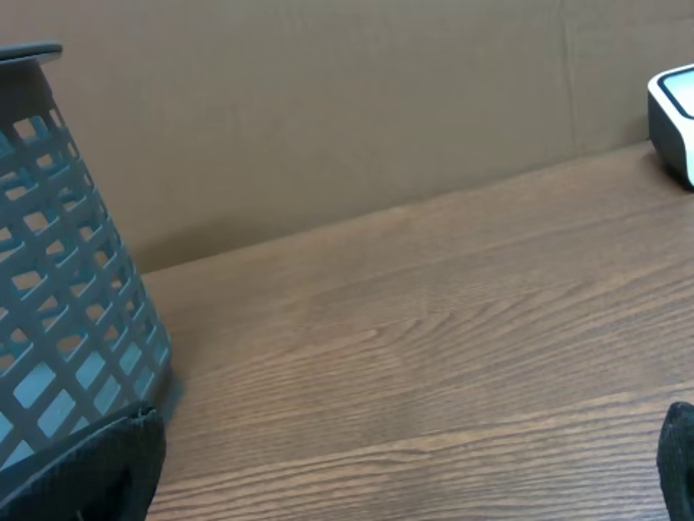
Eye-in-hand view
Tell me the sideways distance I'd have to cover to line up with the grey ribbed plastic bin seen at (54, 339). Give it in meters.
Left 0.203 meters
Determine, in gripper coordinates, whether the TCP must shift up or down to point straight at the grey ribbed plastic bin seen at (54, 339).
Down
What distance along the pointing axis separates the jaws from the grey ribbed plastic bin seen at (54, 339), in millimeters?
Around 150 millimeters
